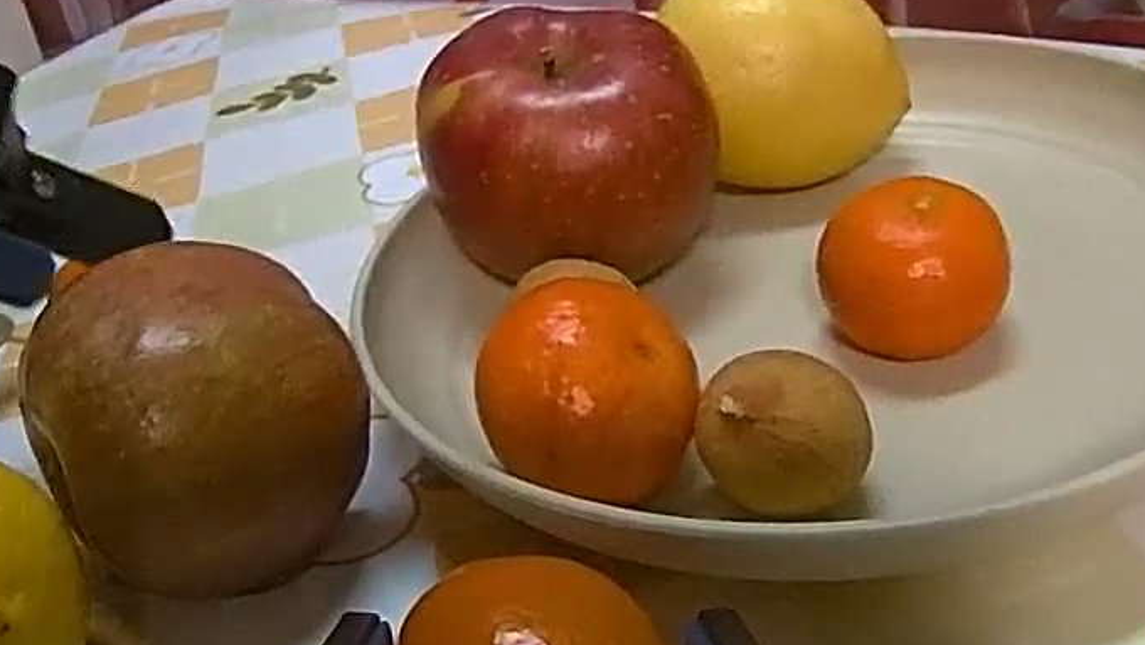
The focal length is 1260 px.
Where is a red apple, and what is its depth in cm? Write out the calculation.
Position in the image: (564, 130)
Edge pixels: (418, 143), (716, 143)
Size in pixels = 716 - 418 = 298 px
Physical size ≈ 6.1 cm
Distance from the camera = focal length * physical size / size in pixels = 1260 * 6.1 / 298 = 25.8 cm
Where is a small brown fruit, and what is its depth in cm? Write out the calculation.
Position in the image: (780, 433)
Edge pixels: (694, 434), (871, 434)
Size in pixels = 871 - 694 = 177 px
Physical size ≈ 2.8 cm
Distance from the camera = focal length * physical size / size in pixels = 1260 * 2.8 / 177 = 19.9 cm
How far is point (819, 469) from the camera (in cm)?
19.0
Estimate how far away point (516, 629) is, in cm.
13.2
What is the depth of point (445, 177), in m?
0.256
